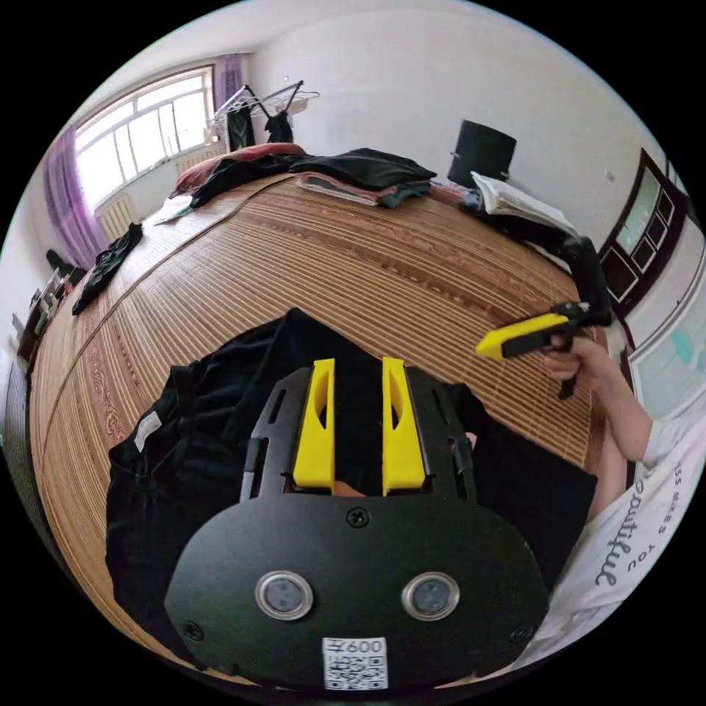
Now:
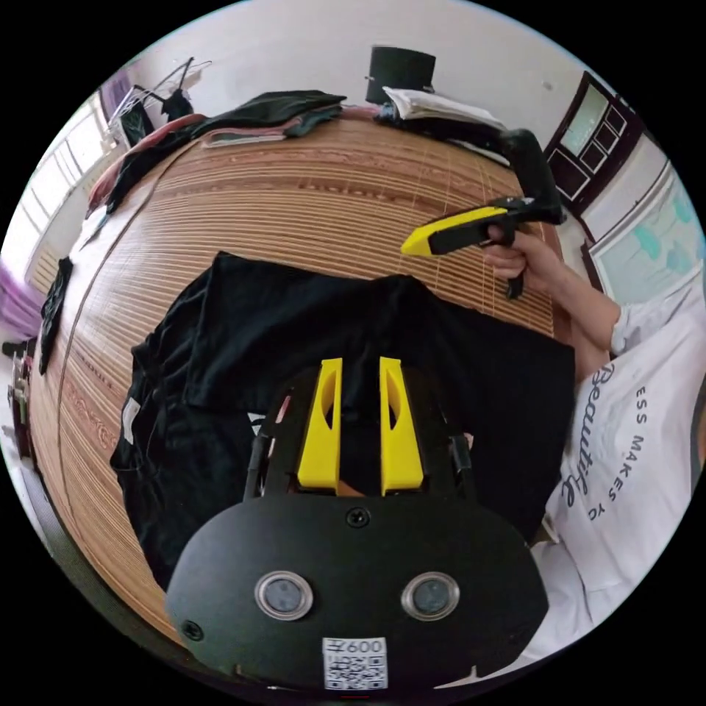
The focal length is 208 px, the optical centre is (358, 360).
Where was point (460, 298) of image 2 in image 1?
[510, 423]
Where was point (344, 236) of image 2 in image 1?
[416, 334]
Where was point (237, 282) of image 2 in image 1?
[302, 349]
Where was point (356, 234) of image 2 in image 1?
[427, 335]
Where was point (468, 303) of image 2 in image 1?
[516, 429]
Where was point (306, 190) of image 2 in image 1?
[388, 272]
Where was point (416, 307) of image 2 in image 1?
[470, 429]
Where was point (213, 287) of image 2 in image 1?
[278, 344]
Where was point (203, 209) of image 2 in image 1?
[284, 253]
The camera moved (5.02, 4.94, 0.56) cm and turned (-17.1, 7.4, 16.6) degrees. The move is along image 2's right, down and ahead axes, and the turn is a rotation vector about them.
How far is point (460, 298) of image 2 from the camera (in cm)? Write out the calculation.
Same point in image 1: (510, 423)
Lens distortion: too large to triangulate
Estimated depth ≈ 32.0 cm
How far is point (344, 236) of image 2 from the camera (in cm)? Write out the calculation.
Same point in image 1: (416, 334)
Lens distortion: too large to triangulate
Estimated depth ≈ 33.5 cm
